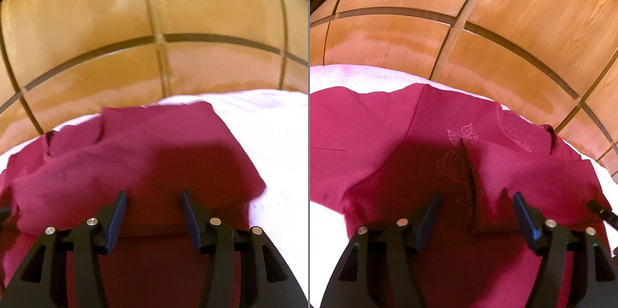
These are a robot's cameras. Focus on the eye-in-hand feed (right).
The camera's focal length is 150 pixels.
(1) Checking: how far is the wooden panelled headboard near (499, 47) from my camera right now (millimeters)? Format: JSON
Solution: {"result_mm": 244}
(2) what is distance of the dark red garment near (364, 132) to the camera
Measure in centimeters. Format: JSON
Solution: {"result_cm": 11.3}
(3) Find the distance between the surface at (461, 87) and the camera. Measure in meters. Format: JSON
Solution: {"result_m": 0.323}
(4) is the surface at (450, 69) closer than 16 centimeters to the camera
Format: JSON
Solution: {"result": false}
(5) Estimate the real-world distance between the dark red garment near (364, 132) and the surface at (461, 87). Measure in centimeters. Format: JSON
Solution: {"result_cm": 26.5}
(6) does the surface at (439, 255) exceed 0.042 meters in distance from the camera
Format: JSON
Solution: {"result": true}
